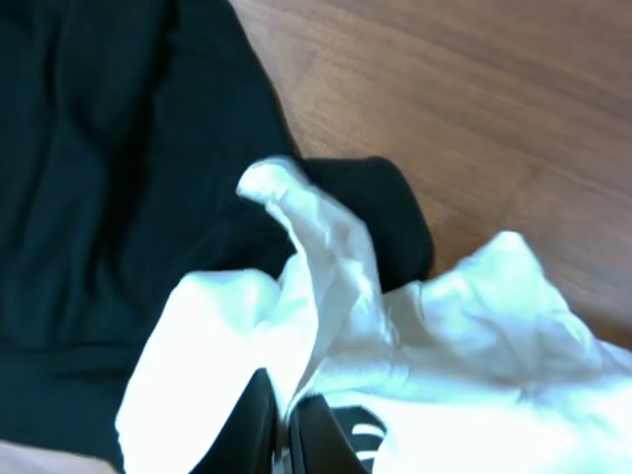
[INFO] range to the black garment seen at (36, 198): 28.1 centimetres
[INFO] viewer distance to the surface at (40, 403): 30.5 centimetres
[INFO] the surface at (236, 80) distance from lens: 28.3 centimetres
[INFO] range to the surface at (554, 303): 29.5 centimetres
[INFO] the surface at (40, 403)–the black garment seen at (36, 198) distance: 15.5 centimetres
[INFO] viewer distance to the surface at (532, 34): 28.8 centimetres
